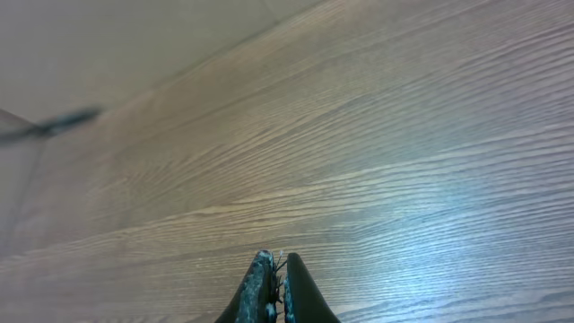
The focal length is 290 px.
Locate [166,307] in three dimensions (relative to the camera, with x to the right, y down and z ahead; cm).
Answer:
(-18.9, 23.6, 46.3)

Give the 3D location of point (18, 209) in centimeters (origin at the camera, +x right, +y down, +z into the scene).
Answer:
(-78.5, 14.5, 85.0)

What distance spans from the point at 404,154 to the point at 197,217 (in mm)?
350

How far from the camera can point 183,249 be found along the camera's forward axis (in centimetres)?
49.3

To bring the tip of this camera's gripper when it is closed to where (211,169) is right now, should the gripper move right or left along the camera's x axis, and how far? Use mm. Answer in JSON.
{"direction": "left", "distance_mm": 135}

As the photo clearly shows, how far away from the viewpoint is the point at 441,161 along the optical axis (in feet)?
1.167

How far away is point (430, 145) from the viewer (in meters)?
0.369

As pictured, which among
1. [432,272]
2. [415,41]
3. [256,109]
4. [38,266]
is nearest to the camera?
[432,272]

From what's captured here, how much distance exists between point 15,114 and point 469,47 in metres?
1.138

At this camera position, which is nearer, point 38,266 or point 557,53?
point 557,53

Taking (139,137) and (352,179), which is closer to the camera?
(352,179)

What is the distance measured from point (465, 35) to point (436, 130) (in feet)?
0.502

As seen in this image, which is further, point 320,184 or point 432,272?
point 320,184

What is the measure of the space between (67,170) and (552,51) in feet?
3.425

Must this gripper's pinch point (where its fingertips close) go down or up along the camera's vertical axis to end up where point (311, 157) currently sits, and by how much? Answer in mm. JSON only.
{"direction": "up", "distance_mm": 39}

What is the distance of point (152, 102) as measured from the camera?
727 mm

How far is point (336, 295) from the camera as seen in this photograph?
352 mm

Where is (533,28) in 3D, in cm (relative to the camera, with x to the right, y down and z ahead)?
(31.6, -16.8, 36.7)

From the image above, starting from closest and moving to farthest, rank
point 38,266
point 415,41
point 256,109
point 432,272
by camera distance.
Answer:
point 432,272
point 415,41
point 256,109
point 38,266

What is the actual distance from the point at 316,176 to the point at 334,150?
0.047 m

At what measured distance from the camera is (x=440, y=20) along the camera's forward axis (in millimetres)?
434

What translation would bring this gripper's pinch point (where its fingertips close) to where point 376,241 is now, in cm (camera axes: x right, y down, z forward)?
(11.2, 6.5, 26.0)

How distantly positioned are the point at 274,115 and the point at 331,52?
148 mm

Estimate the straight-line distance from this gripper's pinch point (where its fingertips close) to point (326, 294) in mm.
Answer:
299

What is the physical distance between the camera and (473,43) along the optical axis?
39.6cm

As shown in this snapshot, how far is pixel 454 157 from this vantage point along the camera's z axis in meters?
0.351

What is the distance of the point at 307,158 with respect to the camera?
0.449 m
